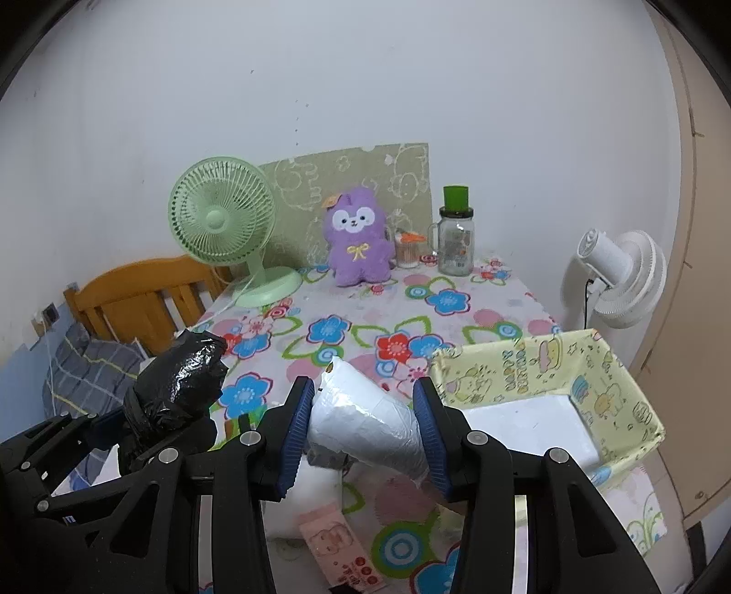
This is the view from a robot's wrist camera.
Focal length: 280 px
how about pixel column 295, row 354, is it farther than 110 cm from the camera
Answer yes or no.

No

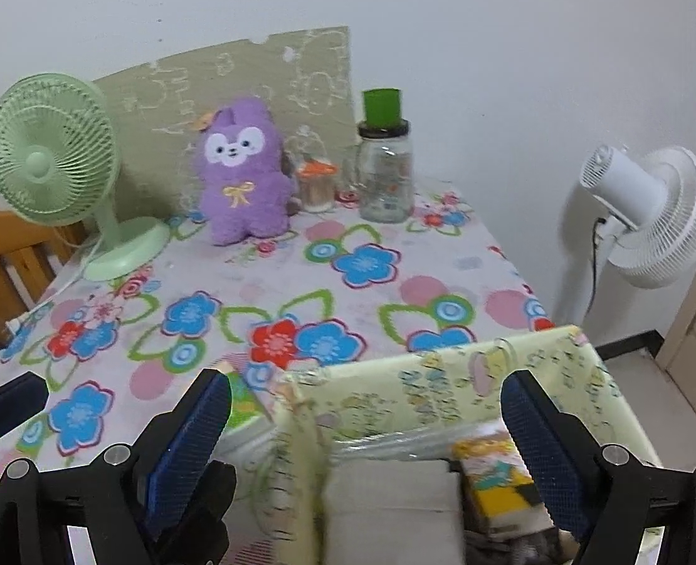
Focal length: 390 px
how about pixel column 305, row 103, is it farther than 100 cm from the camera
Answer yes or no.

No

